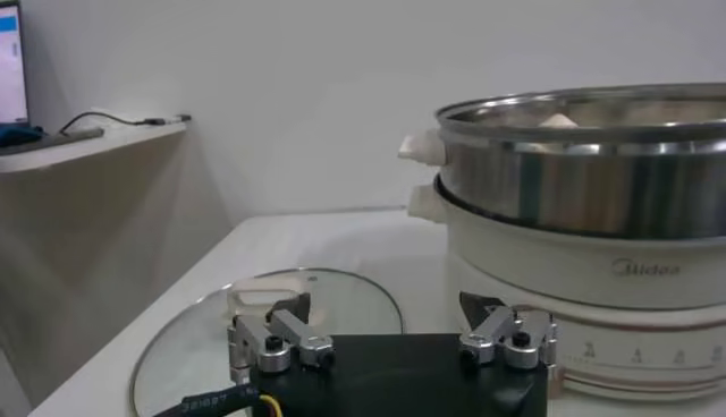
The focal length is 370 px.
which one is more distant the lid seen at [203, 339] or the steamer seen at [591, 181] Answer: the lid
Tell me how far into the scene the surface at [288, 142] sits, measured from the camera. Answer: 0.737 meters
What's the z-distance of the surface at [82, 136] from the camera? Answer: 0.562 meters
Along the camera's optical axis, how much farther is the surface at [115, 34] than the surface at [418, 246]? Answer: 0.120 meters
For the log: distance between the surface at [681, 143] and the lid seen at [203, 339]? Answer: 0.458 meters
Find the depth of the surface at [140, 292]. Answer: 0.902 meters
